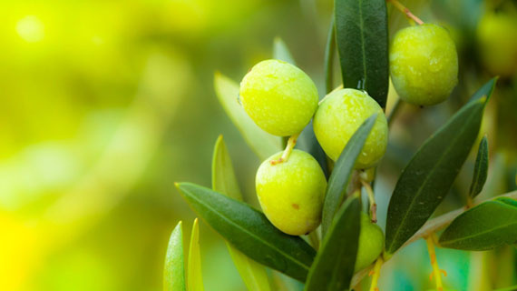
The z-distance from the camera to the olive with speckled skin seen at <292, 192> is 185 millimeters.
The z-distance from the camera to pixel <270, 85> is 185 millimeters.
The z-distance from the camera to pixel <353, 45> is 202 millimeters.
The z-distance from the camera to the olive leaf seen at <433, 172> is 173 millimeters.
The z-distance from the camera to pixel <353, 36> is 200 millimeters.
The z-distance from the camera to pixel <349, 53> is 203 millimeters.
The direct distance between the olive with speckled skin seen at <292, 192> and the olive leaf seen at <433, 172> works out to 37 millimeters.
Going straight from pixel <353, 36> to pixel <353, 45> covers 3 millimeters.
